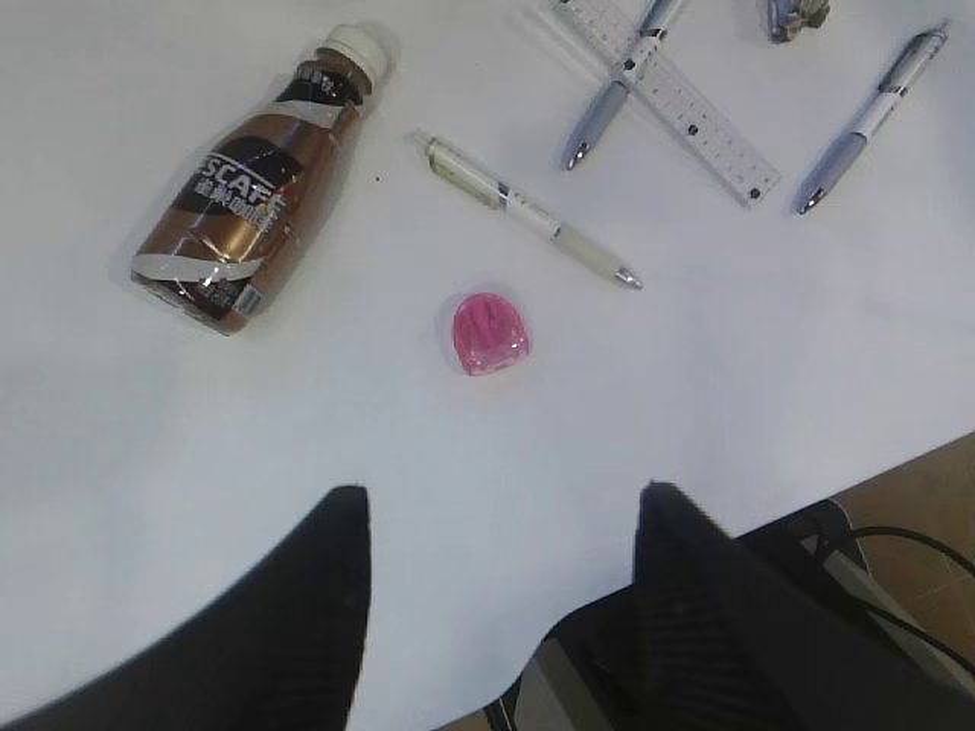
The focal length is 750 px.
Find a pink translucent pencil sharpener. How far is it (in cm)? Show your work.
Position in the image: (492, 343)
Edge pixels: (473, 295), (503, 369)
Size in pixels = √((503 − 473)² + (369 − 295)²) = 80 px
True size ≈ 4.1 cm
Depth = focal length × true size / size in pixels = 750 × 4.1 / 80 = 38.4 cm
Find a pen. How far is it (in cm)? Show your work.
Position in the image: (448, 160)
Edge pixels: (413, 139), (639, 289)
Size in pixels = √((639 − 413)² + (289 − 139)²) = 271 px
True size ≈ 14.9 cm
Depth = focal length × true size / size in pixels = 750 × 14.9 / 271 = 41.2 cm
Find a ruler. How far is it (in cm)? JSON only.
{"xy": [736, 160], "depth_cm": 42.3}
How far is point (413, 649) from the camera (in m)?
0.383
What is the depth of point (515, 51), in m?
0.423
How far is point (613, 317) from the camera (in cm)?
40.9
